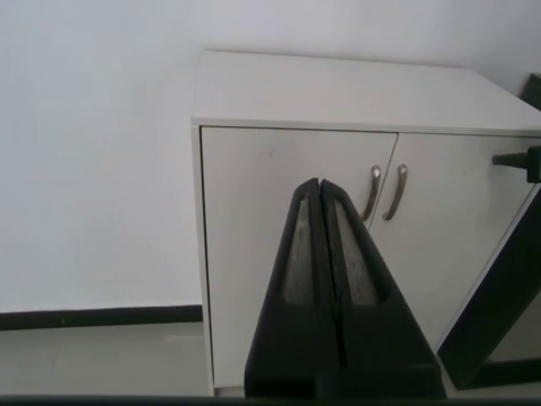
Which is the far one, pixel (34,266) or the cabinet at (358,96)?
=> pixel (34,266)
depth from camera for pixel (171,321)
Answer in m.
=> 1.003 metres
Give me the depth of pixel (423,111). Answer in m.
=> 0.467 metres
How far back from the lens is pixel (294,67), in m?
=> 0.566 metres
